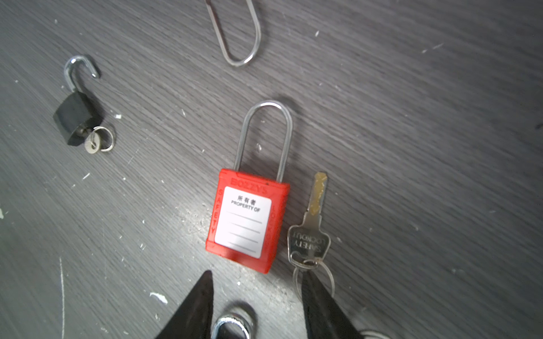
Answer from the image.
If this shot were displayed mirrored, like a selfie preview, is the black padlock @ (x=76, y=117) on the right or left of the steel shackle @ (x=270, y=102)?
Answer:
Right
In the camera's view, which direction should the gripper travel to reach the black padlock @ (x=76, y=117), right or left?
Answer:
Left
